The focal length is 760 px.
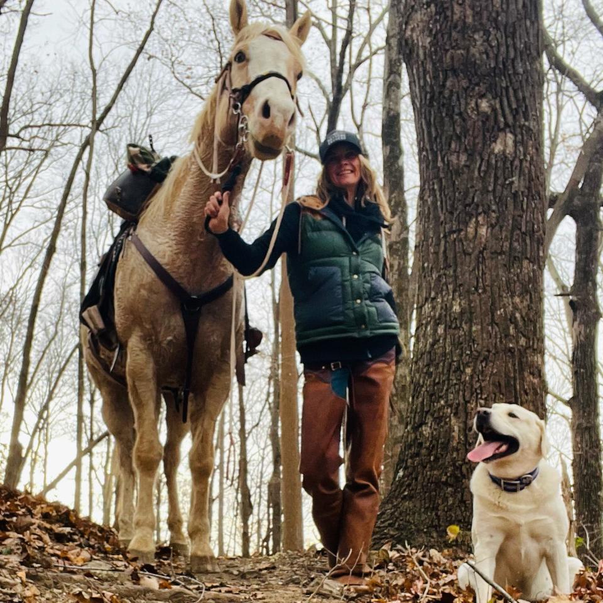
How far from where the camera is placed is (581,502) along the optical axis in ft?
32.5

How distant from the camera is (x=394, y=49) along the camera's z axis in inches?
448

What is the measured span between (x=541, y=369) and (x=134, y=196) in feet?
10.3

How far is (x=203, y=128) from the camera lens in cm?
514

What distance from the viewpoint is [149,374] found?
16.5 ft

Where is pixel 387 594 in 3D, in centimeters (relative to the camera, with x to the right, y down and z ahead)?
(46, 157, 407)

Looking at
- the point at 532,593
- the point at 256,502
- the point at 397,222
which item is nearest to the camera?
the point at 532,593

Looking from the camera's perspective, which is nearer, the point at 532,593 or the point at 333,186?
the point at 532,593

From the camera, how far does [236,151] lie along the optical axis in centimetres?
478

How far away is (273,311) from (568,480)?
13688 millimetres

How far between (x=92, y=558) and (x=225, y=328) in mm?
1657

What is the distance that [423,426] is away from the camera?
5199 millimetres

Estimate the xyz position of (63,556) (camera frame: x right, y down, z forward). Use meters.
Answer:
(-1.31, 1.41, 4.20)

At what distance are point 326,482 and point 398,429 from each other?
500 centimetres

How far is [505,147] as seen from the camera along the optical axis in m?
5.35

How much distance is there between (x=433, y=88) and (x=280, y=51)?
4.72 ft

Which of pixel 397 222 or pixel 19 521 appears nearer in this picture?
pixel 19 521

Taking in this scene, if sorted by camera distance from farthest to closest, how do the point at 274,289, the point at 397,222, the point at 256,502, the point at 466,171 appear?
the point at 256,502
the point at 274,289
the point at 397,222
the point at 466,171

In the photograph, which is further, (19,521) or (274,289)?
(274,289)

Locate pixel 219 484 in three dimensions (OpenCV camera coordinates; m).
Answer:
(-2.81, 6.28, 26.05)

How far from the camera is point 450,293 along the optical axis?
17.3 feet

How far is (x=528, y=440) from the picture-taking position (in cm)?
359

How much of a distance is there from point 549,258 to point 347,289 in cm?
1577
